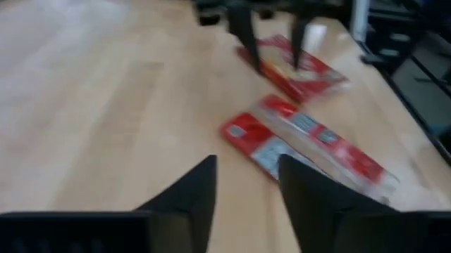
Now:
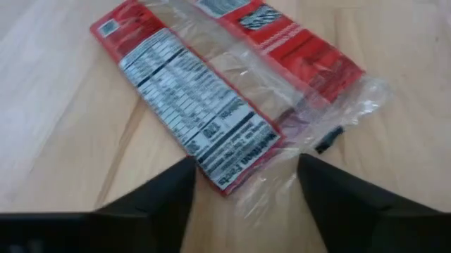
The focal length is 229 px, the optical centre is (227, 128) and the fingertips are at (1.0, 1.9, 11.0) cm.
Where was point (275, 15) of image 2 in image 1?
[334, 135]
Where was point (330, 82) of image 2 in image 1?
[372, 174]
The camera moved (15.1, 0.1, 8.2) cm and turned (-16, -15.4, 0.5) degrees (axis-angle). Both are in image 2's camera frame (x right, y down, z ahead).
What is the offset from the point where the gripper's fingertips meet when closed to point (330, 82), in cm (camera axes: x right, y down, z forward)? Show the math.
In image 1: (372, 174)
Lens distortion: small
With the camera's turn undone = (372, 174) rotated by (16, 15.4, -0.5) degrees = (475, 110)
Disparity in x = 475 - 330 = 145 px
Pixels from centre = 475 - 227 = 248 px
Depth = (focal length * move right - pixels from centre * move ahead) / disparity = (229 * 15.1 - 248 * 8.2) / 145 = (3457.9 - 2033.6) / 145 = 1424.3 / 145 = 9.8 cm
Right of the camera = (x - centre x) * depth / focal length = (330 - 227) * 9.8 / 229 = 4.4 cm
Down from the camera = (y - centre y) * depth / focal length = (82 - 128) * 9.8 / 229 = -2.0 cm
Offset = (right, down, depth) - fingertips = (4.4, -2.0, 9.8) - (1.0, 1.9, 11.0) = (3.4, -3.9, -1.2) cm
Between the fingers? no
